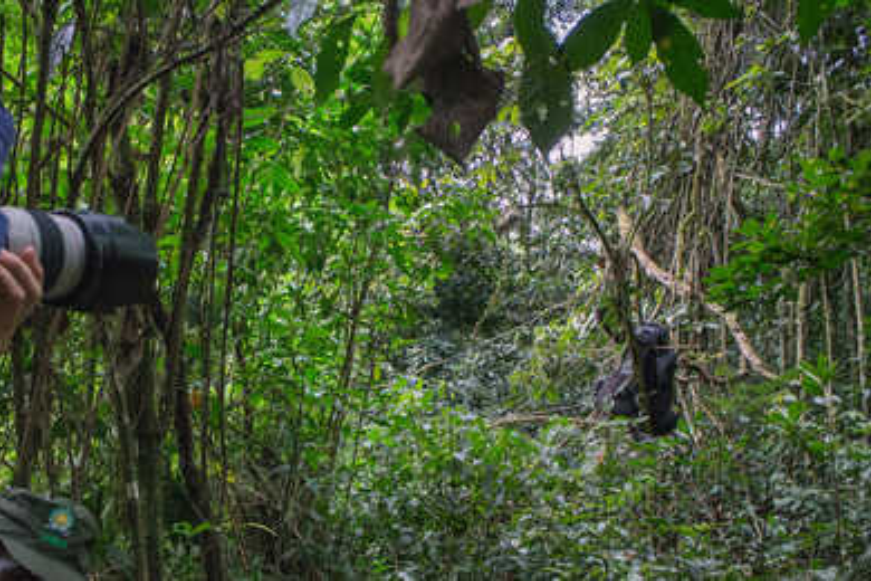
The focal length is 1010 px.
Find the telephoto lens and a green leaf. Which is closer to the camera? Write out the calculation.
Telephoto lens: pixel (85, 258), depth ≈ 119.6 cm
Green leaf: pixel (546, 101), depth ≈ 100.4 cm
Depths: 100.4 < 119.6
Closer: green leaf
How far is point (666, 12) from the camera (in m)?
1.007
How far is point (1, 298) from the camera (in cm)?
104.1
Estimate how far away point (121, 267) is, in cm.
124.2
